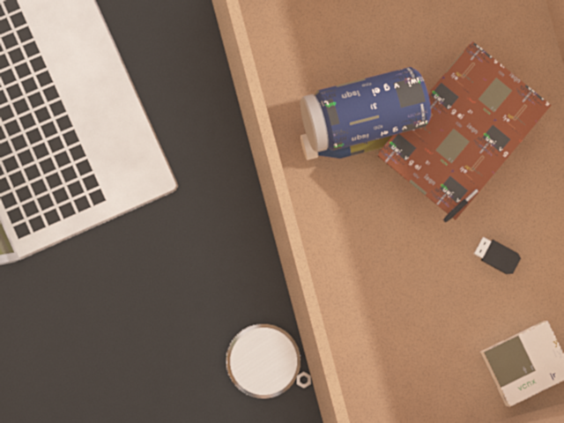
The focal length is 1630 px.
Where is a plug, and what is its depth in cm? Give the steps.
Pixel: (497, 256)
Edge pixels: (477, 245), (516, 266)
Size in pixels = sqrt((516 - 477)**2 + (266 - 245)**2) = 44 px
True size ~ 5.2 cm
Distance = focal length * true size / size in pixels = 1630 * 5.2 / 44 = 192.6 cm
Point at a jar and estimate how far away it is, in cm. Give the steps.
Pixel: (366, 109)
Edge pixels: (304, 125), (427, 94)
Size in pixels = sqrt((427 - 304)**2 + (125 - 94)**2) = 127 px
True size ~ 14.2 cm
Distance = focal length * true size / size in pixels = 1630 * 14.2 / 127 = 182.3 cm
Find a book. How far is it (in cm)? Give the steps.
Pixel: (465, 129)
Edge pixels: (416, 187), (511, 72)
Size in pixels = sqrt((511 - 416)**2 + (187 - 72)**2) = 149 px
True size ~ 17.2 cm
Distance = focal length * true size / size in pixels = 1630 * 17.2 / 149 = 188.2 cm
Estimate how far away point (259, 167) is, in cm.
187.1
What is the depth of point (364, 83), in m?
1.82
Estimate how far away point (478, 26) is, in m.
1.95
